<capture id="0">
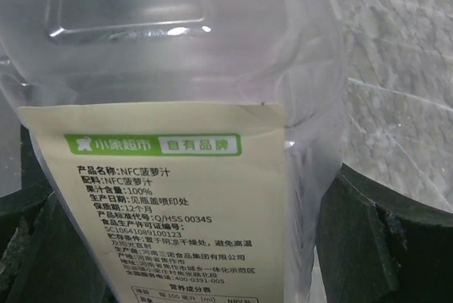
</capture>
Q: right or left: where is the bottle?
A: left
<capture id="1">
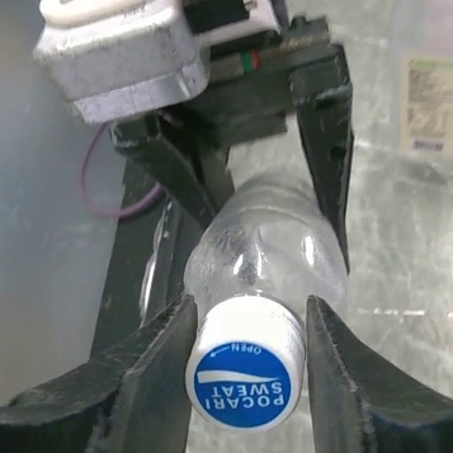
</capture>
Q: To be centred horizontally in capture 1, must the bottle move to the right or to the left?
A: left
